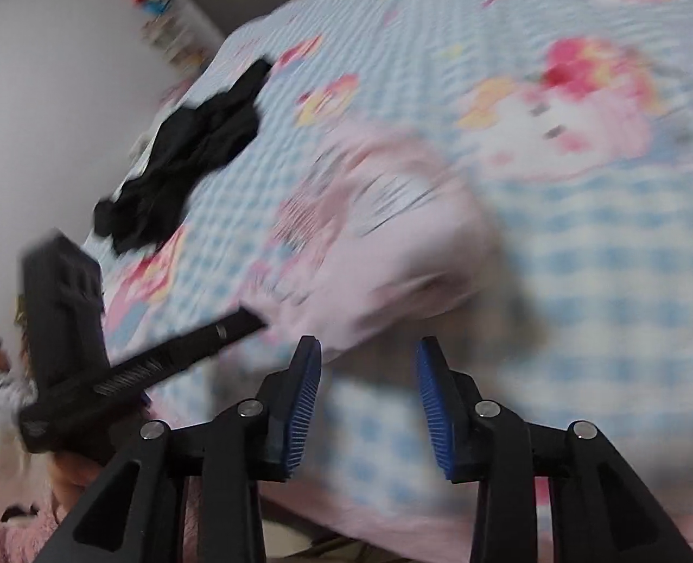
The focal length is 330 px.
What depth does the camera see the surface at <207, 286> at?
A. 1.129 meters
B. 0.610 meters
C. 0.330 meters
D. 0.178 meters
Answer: C
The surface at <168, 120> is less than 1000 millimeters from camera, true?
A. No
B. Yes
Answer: B
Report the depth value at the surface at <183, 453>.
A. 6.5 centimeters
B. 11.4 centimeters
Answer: A
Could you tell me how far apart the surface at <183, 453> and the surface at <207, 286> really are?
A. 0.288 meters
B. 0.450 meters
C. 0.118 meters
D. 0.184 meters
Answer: A
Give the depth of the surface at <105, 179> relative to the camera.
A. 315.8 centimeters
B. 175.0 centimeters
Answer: B
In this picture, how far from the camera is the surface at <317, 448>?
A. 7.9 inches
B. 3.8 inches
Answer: A
